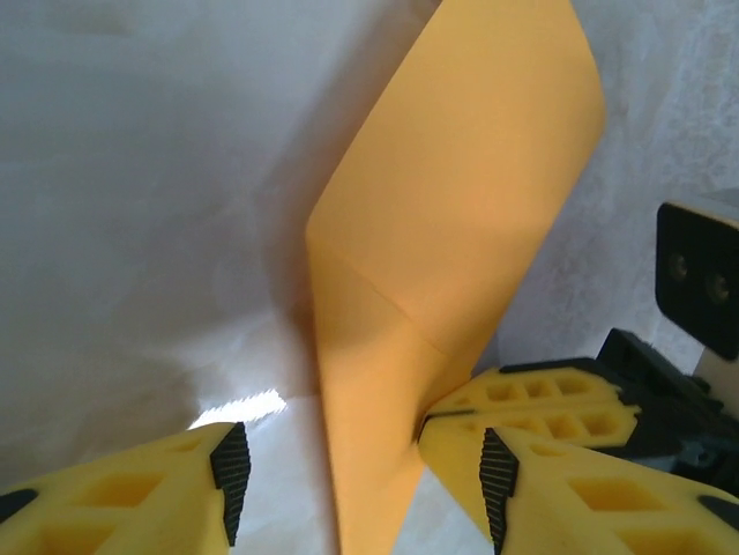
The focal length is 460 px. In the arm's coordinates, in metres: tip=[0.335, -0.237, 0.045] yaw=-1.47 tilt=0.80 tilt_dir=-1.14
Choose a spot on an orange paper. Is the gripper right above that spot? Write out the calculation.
Orange paper: at (437, 208)
Spot straight below the gripper: (282, 398)
Error right in the picture ≈ 0.053 m
Error up in the picture ≈ 0.046 m
Picture right, in the arm's axes = (cos(yaw), sin(yaw)) = (cos(-1.47), sin(-1.47)) = (0.101, -0.995)
Picture up, in the arm's axes = (-sin(yaw), cos(yaw)) = (0.995, 0.101)
Move = error right · picture right + error up · picture up = 0.053 · (0.101, -0.995) + 0.046 · (0.995, 0.101) = (0.051, -0.048) m
New position = tip + move = (0.335, -0.237) + (0.051, -0.048) = (0.386, -0.285) m
Distance to move = √(0.051² + (-0.048)²) = 0.070 m
Lined up (within 0.02 m)? 0.070 ≥ 0.02, so no
